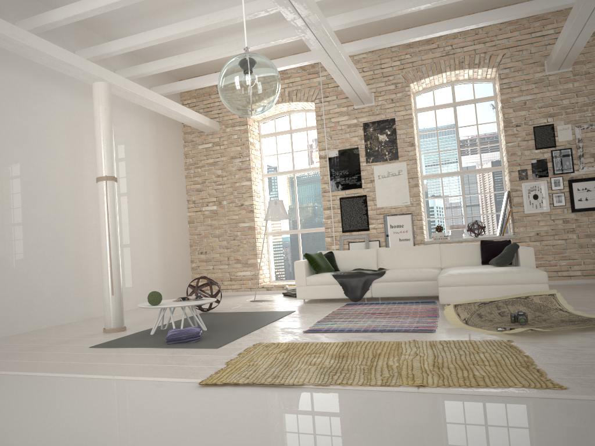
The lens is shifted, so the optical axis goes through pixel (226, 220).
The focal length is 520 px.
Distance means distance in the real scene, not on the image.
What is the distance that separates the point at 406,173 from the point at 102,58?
565 cm

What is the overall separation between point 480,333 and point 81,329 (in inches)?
186

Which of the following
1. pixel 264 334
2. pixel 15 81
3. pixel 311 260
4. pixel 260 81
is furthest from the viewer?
pixel 311 260

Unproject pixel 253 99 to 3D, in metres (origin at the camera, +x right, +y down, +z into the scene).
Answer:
(0.20, -0.91, 3.91)

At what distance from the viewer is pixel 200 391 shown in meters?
3.36

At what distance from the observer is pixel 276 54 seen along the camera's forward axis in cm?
1040

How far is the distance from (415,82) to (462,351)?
6777 millimetres

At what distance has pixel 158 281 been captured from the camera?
32.8 feet

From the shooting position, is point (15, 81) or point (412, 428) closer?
point (412, 428)

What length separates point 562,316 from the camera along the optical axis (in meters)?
5.14

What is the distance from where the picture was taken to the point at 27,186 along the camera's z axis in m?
7.15

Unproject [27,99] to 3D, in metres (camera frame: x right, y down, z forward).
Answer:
(-2.80, -1.70, 7.29)

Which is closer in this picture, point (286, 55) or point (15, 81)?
point (15, 81)

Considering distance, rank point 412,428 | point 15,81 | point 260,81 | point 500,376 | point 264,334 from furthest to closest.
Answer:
point 15,81 → point 264,334 → point 260,81 → point 500,376 → point 412,428

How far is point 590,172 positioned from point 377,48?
155 inches

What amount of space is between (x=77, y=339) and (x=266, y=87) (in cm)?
369

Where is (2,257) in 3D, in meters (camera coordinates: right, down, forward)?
(-2.87, 0.48, 6.66)

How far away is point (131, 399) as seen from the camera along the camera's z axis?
326 cm

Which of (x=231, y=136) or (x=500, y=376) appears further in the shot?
(x=231, y=136)

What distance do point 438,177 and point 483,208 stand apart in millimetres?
961

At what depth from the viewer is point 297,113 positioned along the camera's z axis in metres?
11.1

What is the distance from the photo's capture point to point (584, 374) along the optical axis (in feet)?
10.00

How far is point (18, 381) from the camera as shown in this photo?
4020 mm
